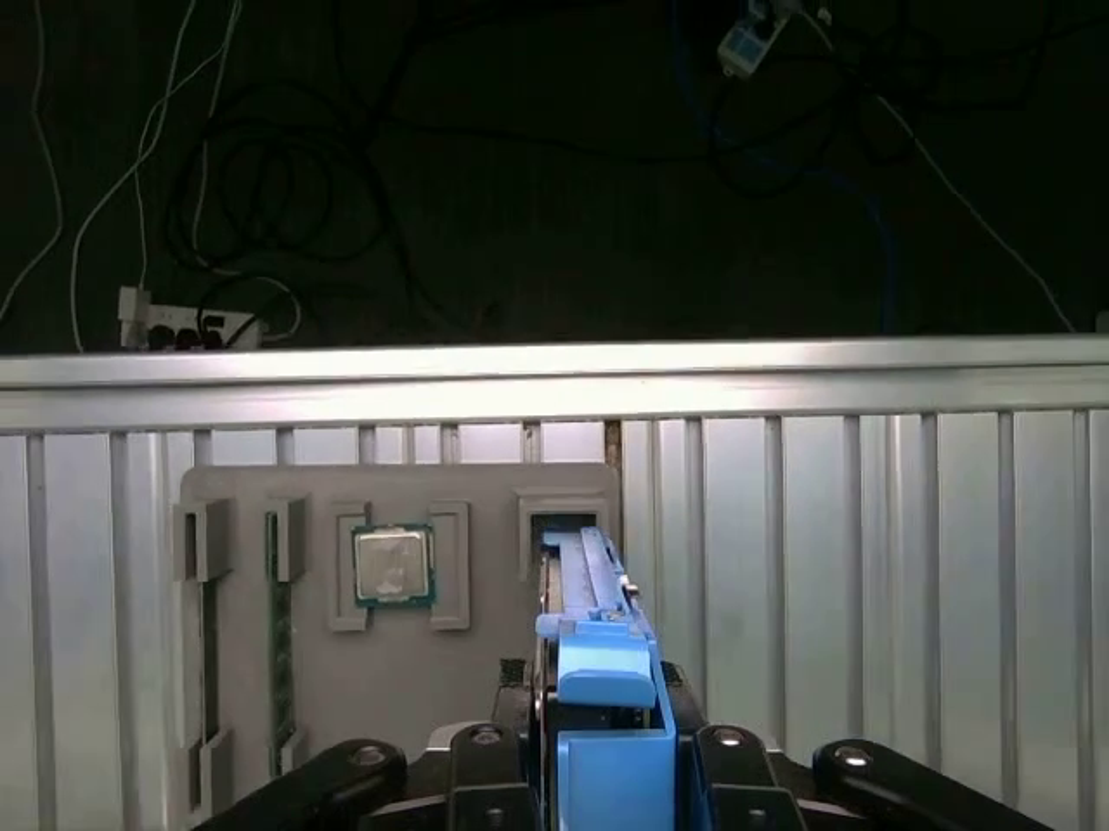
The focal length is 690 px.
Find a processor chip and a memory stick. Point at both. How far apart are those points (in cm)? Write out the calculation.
Processor chip: at (394, 565), depth: about 31.2 cm
Memory stick: at (279, 643), depth: about 31.2 cm
Offset across the image: about 6.4 cm
Depth offset = 31.2 - 31.2 = 0.0 cm
Total distance = sqrt(offset across the image^2 + depth offset^2) = sqrt(6.4^2 + 0.0^2) = 6.4 cm
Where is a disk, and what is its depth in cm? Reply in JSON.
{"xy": [605, 695], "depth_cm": 12.1}
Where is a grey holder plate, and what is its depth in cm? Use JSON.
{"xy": [245, 695], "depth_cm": 32.1}
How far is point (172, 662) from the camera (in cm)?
33.1
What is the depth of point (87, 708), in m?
0.329
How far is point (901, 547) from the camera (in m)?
0.342
